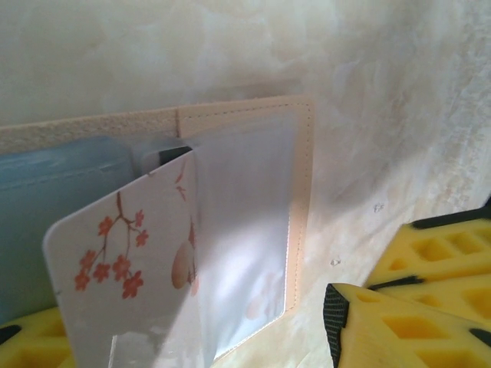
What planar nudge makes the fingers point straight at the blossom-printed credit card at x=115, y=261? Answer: 3.0 centimetres to the left / 2.6 centimetres up.
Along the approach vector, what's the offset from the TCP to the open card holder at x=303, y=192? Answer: 5.6 centimetres.
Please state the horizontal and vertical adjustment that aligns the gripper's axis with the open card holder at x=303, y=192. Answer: 2.8 centimetres to the right / 0.8 centimetres up.
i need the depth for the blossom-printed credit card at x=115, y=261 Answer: 7.0 centimetres.
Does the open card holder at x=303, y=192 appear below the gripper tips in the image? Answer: No.
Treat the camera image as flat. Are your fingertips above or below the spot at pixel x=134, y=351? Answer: Above.
